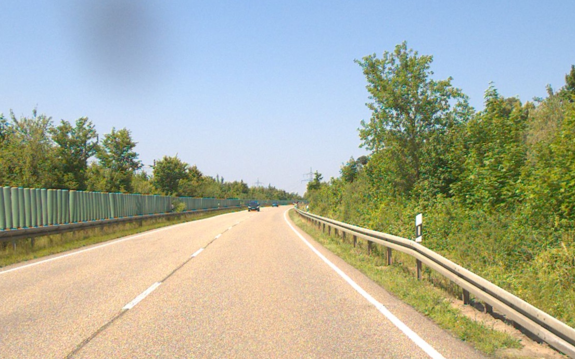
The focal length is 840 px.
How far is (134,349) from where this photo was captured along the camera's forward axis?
8776mm

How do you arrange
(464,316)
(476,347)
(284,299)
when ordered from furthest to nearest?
(284,299)
(464,316)
(476,347)

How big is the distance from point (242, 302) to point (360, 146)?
2609cm

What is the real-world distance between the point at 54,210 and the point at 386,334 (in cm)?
2222

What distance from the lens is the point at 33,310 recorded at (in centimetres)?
1190

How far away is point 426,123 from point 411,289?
23.4 m

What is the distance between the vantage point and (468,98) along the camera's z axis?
35.4 meters

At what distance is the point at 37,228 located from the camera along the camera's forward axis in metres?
26.4

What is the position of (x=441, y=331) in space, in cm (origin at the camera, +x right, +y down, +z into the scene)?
(189, 178, 1034)

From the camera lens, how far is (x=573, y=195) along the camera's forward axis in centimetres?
1774

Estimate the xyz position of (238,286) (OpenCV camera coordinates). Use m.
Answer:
(-0.91, 1.89, 15.44)

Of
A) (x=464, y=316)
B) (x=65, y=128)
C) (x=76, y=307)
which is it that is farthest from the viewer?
(x=65, y=128)

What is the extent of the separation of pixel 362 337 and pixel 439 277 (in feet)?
27.0

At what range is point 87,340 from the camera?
9202 millimetres

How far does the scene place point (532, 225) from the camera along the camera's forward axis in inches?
805

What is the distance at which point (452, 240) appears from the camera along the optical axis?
2488cm

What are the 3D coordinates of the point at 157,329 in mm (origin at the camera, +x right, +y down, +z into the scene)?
(-1577, 1735, 10117)

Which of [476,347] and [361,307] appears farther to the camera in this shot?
[361,307]

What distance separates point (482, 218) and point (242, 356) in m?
15.3

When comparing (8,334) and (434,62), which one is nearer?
(8,334)

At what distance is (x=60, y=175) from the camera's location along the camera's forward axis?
155 ft

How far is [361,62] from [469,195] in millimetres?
11005

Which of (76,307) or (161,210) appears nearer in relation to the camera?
(76,307)
